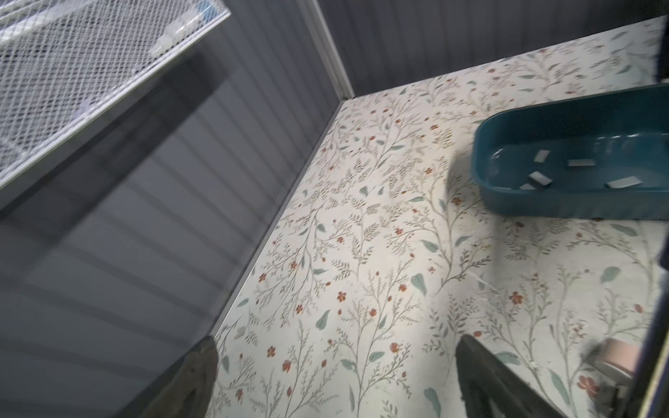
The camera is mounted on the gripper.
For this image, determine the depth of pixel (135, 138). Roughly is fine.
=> approximately 0.40 meters
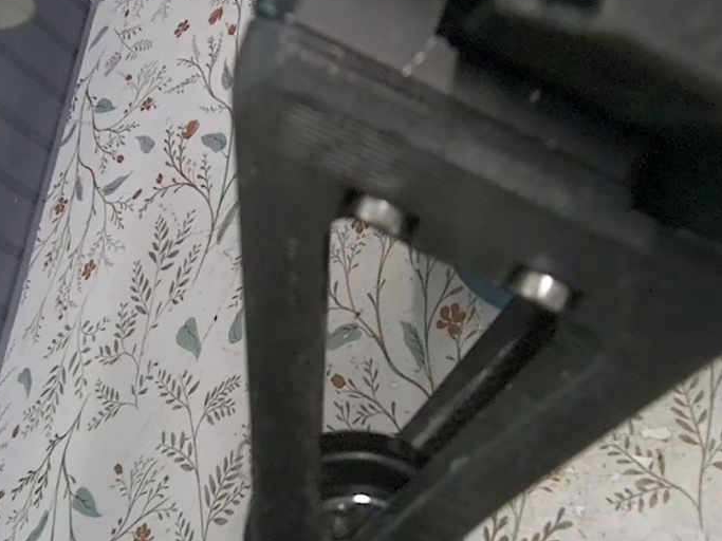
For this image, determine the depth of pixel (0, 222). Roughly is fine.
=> approximately 0.64 meters
